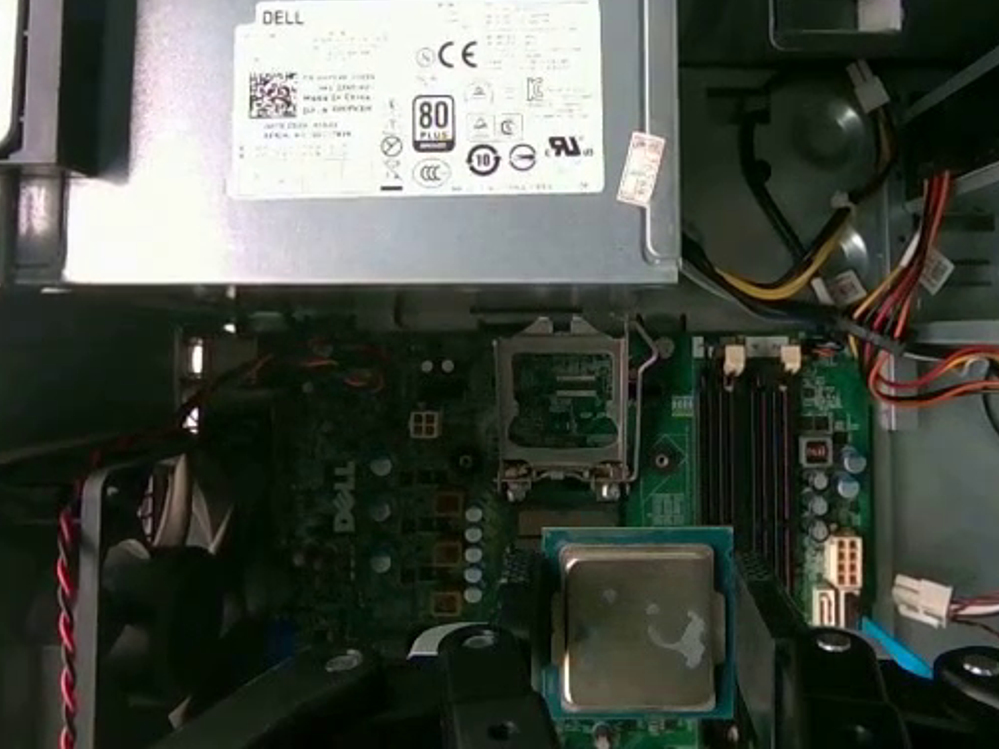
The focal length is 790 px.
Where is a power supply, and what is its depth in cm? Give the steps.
Pixel: (343, 98)
Endpoints: (131, 97), (674, 97)
Apparent span = 674 − 131 = 543 px
Physical span ≈ 11.5 cm
Distance from the camera = focal length × physical span ÷ apparent span = 790 × 11.5 ÷ 543 = 16.7 cm
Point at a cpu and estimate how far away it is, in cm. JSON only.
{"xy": [637, 625], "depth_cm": 15.2}
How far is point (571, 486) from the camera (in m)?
0.299
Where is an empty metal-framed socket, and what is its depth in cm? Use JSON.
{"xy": [559, 403], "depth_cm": 29.8}
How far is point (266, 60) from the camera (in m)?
0.165
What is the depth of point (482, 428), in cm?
29.8
